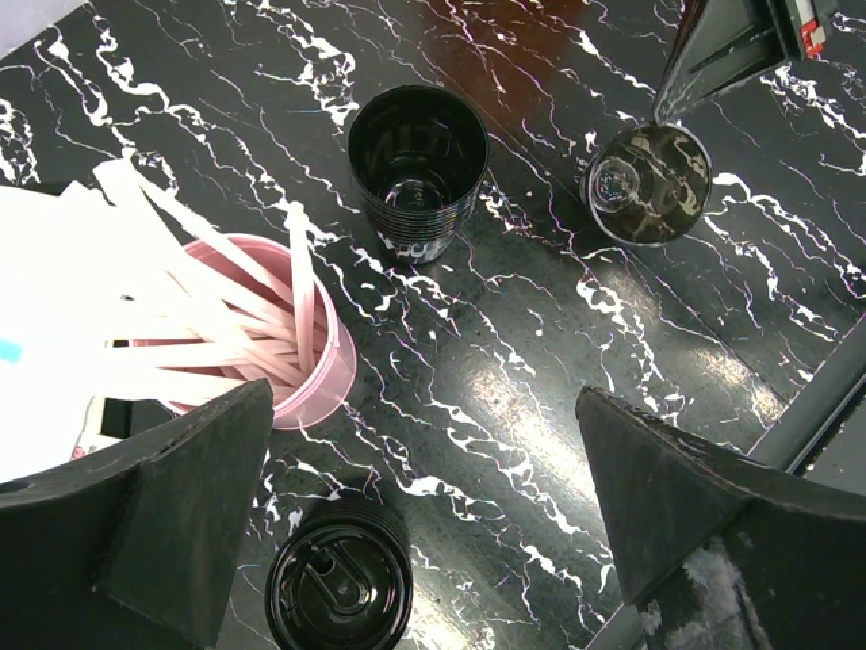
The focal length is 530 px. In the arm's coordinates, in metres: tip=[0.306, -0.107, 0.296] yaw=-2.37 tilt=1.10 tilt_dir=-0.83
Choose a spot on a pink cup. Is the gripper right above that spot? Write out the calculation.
Pink cup: pixel (295, 409)
Where the gripper would land: (411, 435)
Error right in the image ≈ -0.068 m
Error up in the image ≈ 0.009 m
Image right, in the arm's axes = (cos(yaw), sin(yaw)) = (cos(-2.37), sin(-2.37)) = (-0.717, -0.697)
Image up, in the arm's axes = (-sin(yaw), cos(yaw)) = (0.697, -0.717)
Move = error right × image right + error up × image up = -0.068 × (-0.717, -0.697) + 0.009 × (0.697, -0.717) = (0.055, 0.041) m
New position = tip + move = (0.306, -0.107) + (0.055, 0.041) = (0.361, -0.066) m
Length of the move = √(0.055² + 0.041²) = 0.069 m
Lined up (within 0.02 m)? 0.069 ≥ 0.02, so no
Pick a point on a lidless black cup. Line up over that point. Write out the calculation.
Lidless black cup: pixel (420, 148)
Where the gripper would land: (411, 435)
Error right in the image ≈ 0.001 m
Error up in the image ≈ 0.202 m
Image right, in the arm's axes = (cos(yaw), sin(yaw)) = (cos(-2.37), sin(-2.37)) = (-0.717, -0.697)
Image up, in the arm's axes = (-sin(yaw), cos(yaw)) = (0.697, -0.717)
Move = error right × image right + error up × image up = 0.001 × (-0.717, -0.697) + 0.202 × (0.697, -0.717) = (0.140, -0.146) m
New position = tip + move = (0.306, -0.107) + (0.140, -0.146) = (0.446, -0.253) m
Length of the move = √(0.140² + (-0.146)²) = 0.202 m
Already lined up (within 0.02 m)? 0.202 ≥ 0.02, so no
